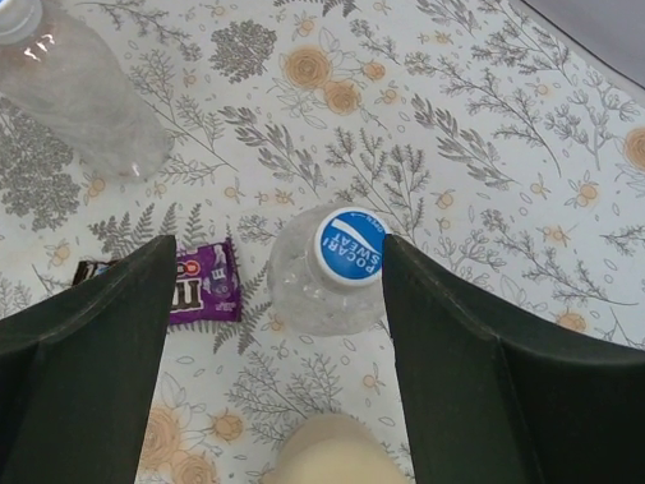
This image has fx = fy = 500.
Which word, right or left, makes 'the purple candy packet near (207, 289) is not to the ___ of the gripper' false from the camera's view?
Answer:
Left.
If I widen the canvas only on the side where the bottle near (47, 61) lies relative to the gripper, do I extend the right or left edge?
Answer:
Left.
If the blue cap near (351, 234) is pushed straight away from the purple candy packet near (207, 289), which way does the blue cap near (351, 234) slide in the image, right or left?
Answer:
Right.
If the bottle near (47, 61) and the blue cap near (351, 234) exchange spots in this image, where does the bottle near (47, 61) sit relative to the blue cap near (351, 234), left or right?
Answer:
Right.
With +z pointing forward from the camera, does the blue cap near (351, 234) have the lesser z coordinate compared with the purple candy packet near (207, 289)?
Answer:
Yes.
